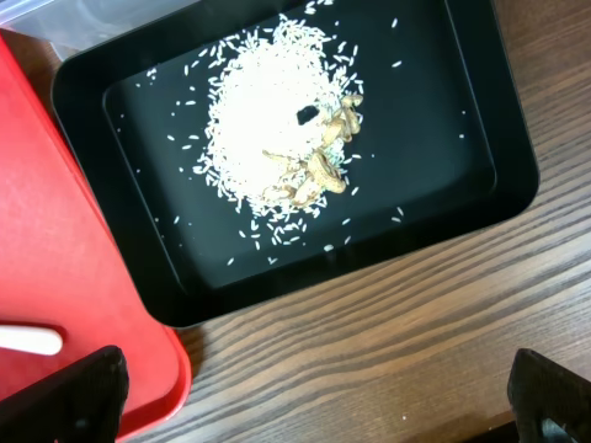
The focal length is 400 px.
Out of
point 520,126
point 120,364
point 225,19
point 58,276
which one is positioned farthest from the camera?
point 58,276

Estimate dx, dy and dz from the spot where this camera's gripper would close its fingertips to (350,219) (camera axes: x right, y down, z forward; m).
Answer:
(0.035, -0.036, 0.193)

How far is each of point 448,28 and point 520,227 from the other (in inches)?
5.79

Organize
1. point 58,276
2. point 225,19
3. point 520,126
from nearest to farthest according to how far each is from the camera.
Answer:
point 520,126 → point 225,19 → point 58,276

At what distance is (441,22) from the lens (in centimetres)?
25.8

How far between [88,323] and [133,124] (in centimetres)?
16.0

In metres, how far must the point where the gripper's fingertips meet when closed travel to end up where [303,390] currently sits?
0.25

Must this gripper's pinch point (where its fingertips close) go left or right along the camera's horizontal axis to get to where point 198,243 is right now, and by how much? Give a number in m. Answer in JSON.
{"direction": "left", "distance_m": 0.077}

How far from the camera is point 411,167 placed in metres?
0.28

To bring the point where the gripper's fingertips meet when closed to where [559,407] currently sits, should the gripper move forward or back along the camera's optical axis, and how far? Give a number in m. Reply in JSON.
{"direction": "back", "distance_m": 0.022}

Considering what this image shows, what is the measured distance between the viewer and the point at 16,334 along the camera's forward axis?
1.061 ft

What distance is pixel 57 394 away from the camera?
73mm

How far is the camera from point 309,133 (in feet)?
0.89

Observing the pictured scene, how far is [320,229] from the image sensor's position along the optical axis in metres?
0.29

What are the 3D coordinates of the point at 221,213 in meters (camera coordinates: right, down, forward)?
(-0.054, -0.006, 0.296)

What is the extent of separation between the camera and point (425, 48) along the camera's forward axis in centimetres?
26.2

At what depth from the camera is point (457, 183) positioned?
0.907 ft

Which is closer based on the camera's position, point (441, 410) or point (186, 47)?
point (186, 47)

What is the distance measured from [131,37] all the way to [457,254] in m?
0.26

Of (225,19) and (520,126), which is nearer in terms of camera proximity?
(520,126)

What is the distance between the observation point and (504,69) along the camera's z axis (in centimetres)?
22.6

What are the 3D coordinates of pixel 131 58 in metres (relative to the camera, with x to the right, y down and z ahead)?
(-0.108, -0.107, 0.267)

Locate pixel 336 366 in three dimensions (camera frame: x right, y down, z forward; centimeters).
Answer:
(3.3, 11.4, 31.3)

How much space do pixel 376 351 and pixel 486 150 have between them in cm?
17.0

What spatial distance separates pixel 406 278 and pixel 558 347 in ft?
0.42

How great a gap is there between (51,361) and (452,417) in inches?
12.89
